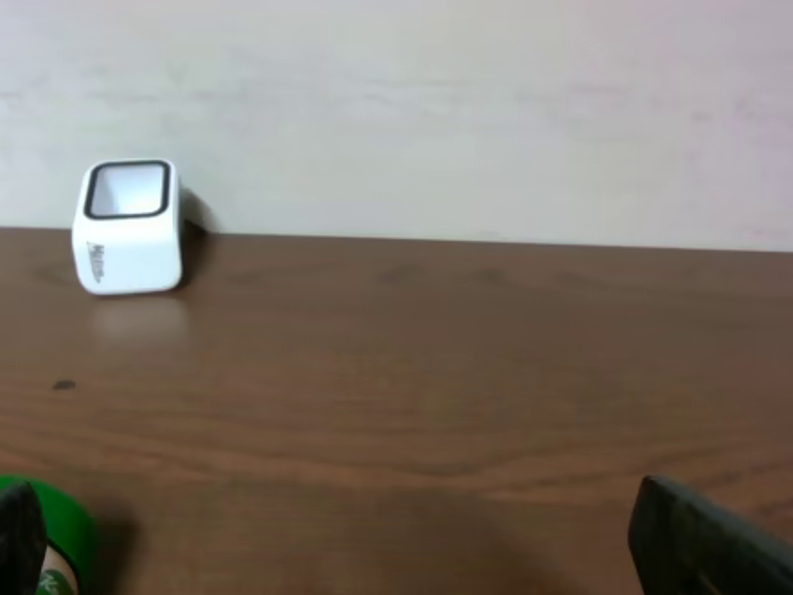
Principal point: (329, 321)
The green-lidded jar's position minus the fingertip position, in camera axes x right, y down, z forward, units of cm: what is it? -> -10.6, 4.9, 14.3
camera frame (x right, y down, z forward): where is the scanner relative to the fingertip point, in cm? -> -16.3, -11.6, 39.0
